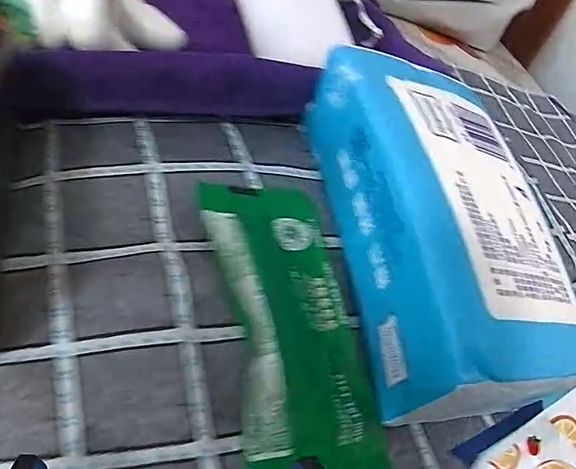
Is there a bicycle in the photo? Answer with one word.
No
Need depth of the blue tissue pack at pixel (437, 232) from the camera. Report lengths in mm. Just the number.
146
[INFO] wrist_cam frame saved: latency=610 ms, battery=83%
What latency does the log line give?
610 ms
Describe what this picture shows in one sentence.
A green packet and a blue package with a white label lie on grey checked fabric, with purple material behind them and part of a fruit-patterned item in the bottom right corner.
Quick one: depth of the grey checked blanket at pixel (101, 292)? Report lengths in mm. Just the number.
151
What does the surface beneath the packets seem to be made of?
It seems to be made of woven fabric.
